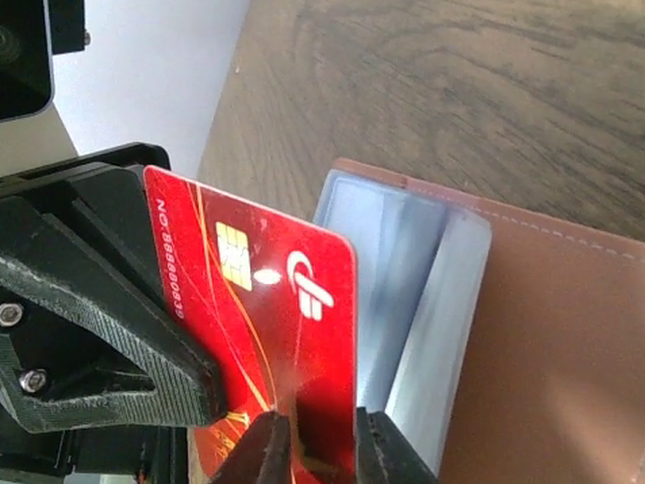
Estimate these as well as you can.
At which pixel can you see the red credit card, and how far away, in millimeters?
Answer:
244,281, 89 millimetres
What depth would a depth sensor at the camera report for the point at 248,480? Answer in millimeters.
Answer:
66 millimetres from the camera.
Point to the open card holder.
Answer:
587,375
